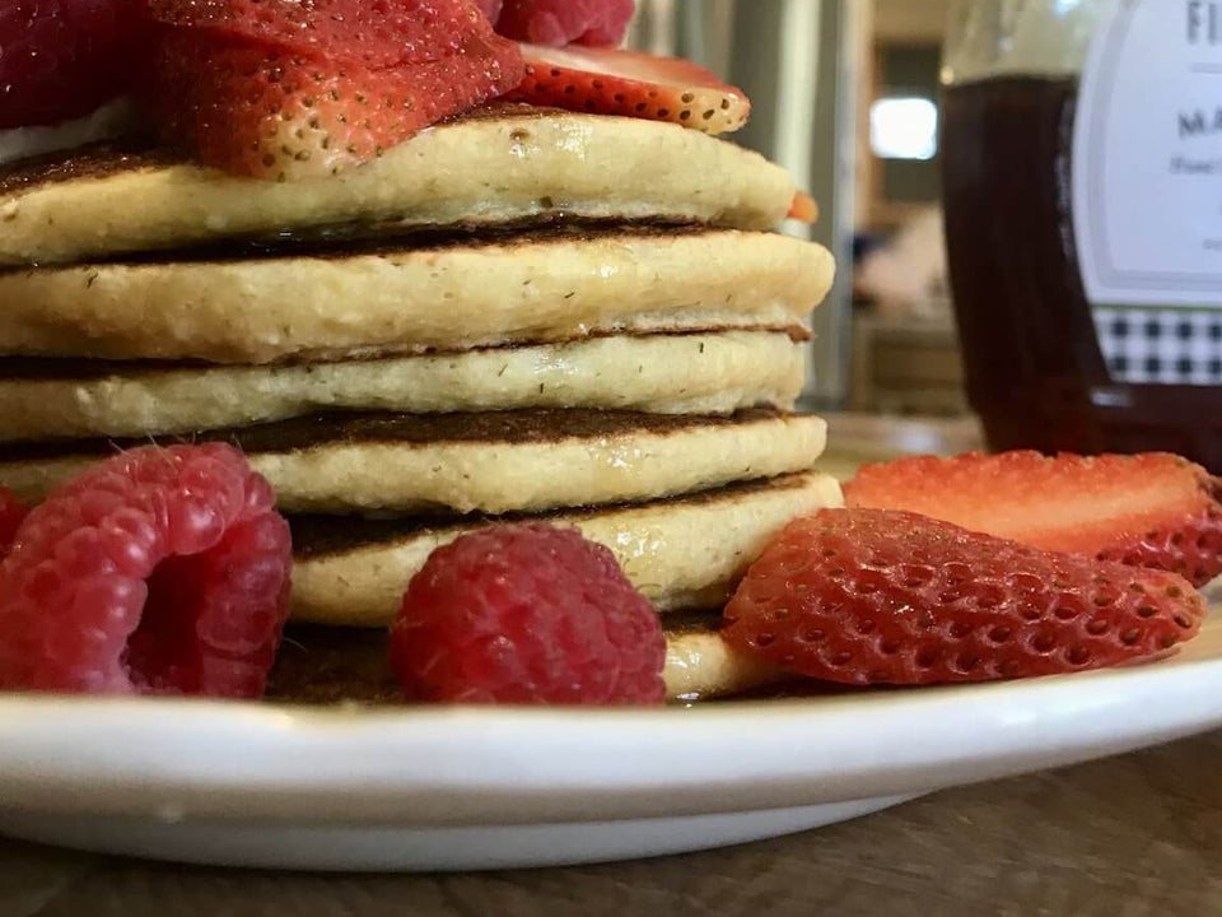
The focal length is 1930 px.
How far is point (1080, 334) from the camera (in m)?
0.271
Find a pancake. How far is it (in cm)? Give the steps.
Pixel: (634, 534)
Edge pixels: (292, 576), (840, 504)
Apparent size = √((840 - 292)² + (576 - 504)²) = 553 px
Real size ≈ 5.5 cm
Depth = focal length · real size / apparent size = 1930 · 5.5 / 553 = 19.2 cm
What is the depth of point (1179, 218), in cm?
26.9
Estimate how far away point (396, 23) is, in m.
0.188
